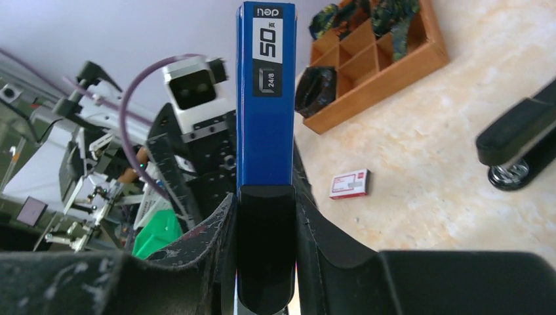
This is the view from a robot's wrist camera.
- the white-and-red box aperture needed: 4.1 cm.
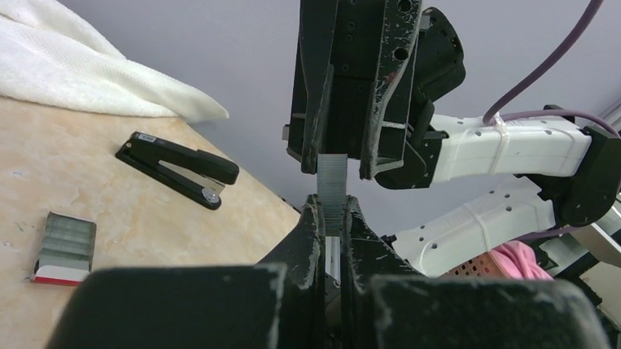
- the black stapler aperture needed: 5.7 cm.
